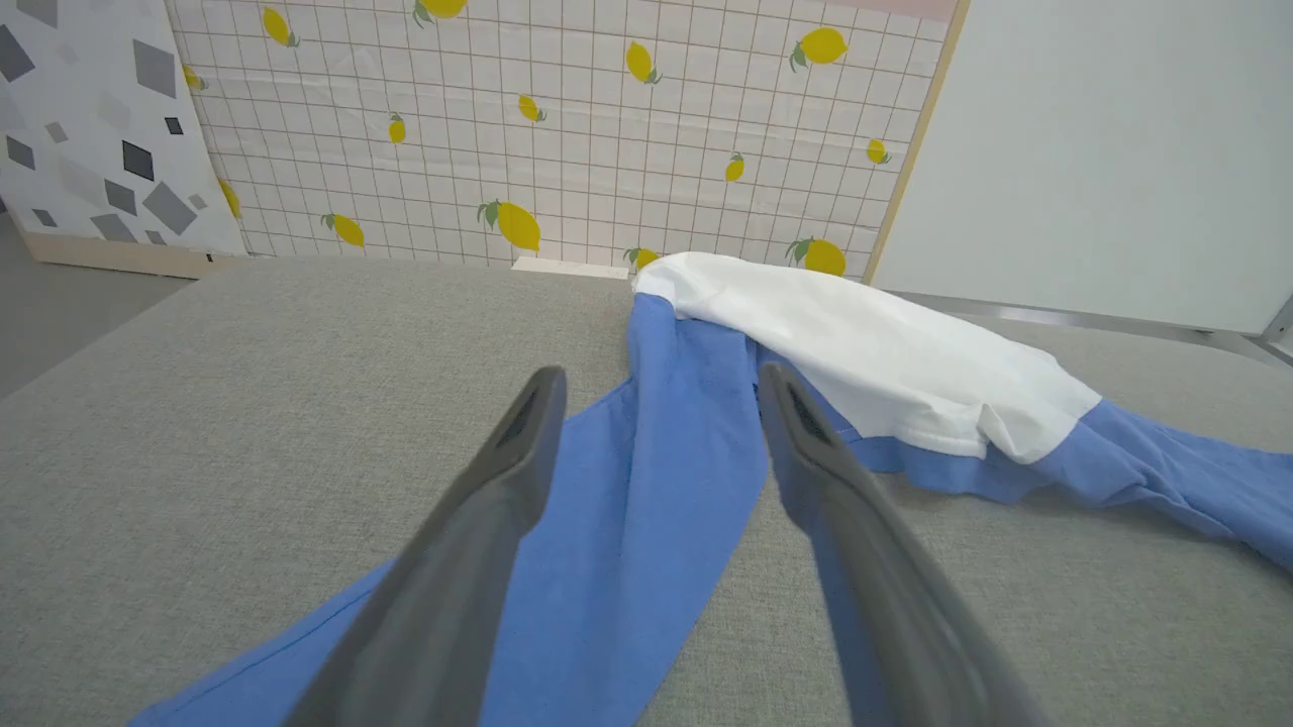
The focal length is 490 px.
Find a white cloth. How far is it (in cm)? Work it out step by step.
Pixel: (931, 382)
Edges: (635, 277), (1067, 434)
Span in pixels = sqrt((1067 - 635)^2 + (434 - 277)^2) = 460 px
Physical span ≈ 26.1 cm
Depth = focal length * physical span / span in pixels = 490 * 26.1 / 460 = 27.8 cm
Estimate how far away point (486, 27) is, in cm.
75.4
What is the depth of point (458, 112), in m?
0.825
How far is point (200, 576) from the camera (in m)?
0.191
